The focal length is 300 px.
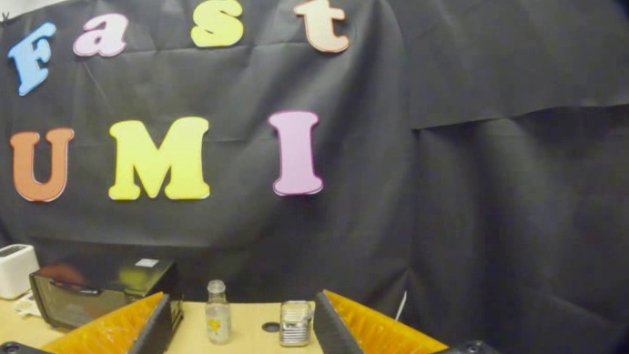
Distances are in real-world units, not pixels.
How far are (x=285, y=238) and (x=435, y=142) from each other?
1.979 feet

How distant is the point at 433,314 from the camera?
31.50 inches

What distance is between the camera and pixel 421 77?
2.986 feet

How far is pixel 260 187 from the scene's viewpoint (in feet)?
2.98

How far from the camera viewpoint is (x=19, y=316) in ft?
1.34

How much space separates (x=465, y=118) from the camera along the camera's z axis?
0.73 meters

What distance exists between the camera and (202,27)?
0.88m

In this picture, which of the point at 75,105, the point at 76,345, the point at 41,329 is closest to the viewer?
the point at 76,345

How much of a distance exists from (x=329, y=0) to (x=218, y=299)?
3.997 feet

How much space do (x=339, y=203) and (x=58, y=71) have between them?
1203 millimetres

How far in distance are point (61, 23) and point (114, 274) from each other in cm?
119.0

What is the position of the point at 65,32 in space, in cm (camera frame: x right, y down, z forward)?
(-95.2, -71.8, 72.5)

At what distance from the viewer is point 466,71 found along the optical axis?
2.285 feet

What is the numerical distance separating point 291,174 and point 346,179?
0.602 ft

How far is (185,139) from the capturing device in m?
0.88

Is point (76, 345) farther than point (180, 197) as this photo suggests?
No

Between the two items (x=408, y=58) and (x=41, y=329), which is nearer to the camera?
(x=41, y=329)

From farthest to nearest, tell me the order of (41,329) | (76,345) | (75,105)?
1. (75,105)
2. (41,329)
3. (76,345)

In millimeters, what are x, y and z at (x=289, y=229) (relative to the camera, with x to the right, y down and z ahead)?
(-78, 193, 929)

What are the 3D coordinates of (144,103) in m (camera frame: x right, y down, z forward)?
(-0.560, -0.295, 0.837)

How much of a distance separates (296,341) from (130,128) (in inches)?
35.21

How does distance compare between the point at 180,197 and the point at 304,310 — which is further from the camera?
the point at 180,197

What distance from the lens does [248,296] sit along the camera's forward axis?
2.963ft
